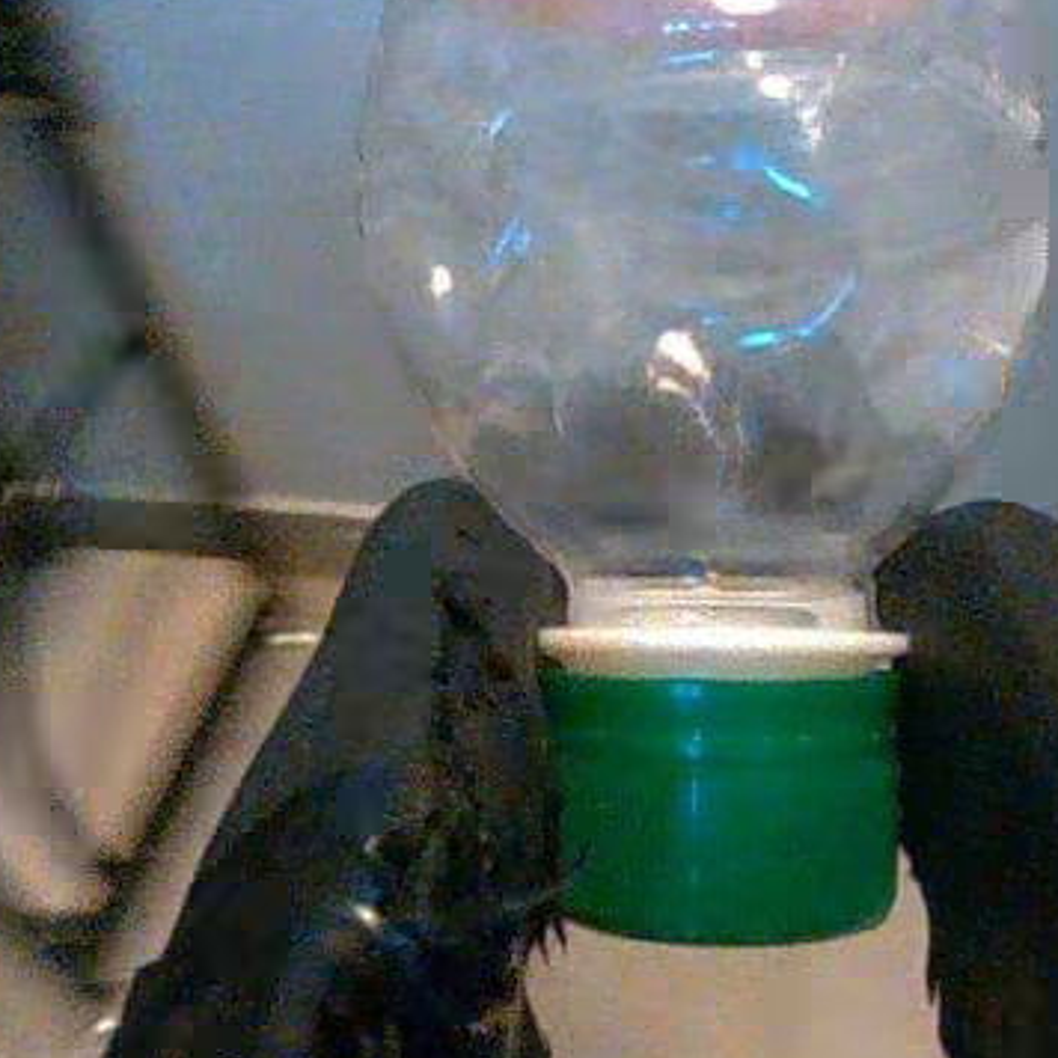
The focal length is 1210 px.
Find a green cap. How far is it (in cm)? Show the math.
Position in the image: (729, 809)
Edge pixels: (566, 806), (896, 806)
Span in the image = 896 - 566 = 330 px
True span ≈ 2.2 cm
Depth = focal length · true span / span in the image = 1210 · 2.2 / 330 = 8.1 cm
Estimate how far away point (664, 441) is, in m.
0.080
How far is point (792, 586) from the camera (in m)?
0.082
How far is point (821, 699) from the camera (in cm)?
7.6
